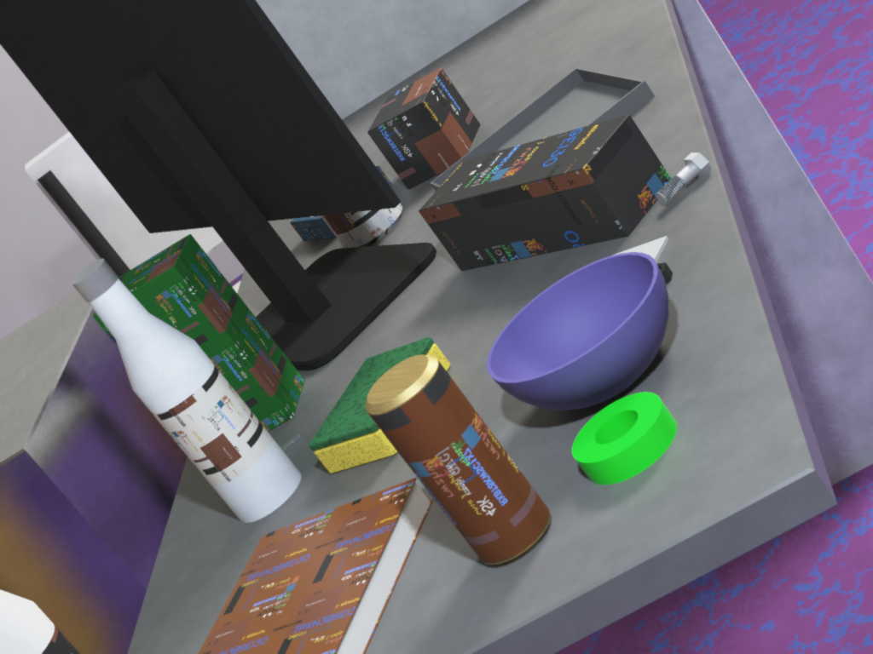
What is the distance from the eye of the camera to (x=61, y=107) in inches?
71.70

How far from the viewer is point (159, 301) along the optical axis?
1.506m

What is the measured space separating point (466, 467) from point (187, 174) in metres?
0.639

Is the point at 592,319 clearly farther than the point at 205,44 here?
No

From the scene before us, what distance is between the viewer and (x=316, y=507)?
1.368m

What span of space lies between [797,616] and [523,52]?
80.3 cm

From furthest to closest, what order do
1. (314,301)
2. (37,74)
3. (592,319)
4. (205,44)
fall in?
(37,74) → (314,301) → (205,44) → (592,319)

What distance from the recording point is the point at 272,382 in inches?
60.79

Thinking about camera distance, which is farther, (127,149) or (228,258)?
(228,258)

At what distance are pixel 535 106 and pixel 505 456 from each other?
0.752 m

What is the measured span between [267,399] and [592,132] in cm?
35.4

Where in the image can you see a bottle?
(193, 400)

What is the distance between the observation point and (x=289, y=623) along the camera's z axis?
1188 millimetres

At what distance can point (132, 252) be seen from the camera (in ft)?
10.394

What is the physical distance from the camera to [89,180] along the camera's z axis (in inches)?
122.80

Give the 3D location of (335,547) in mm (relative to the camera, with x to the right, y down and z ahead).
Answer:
(-68, 150, 1239)

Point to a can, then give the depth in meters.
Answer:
[458, 459], 1.093 meters

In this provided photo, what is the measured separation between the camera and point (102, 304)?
1.356 m

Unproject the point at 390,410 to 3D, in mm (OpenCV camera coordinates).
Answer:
(-27, 50, 1080)
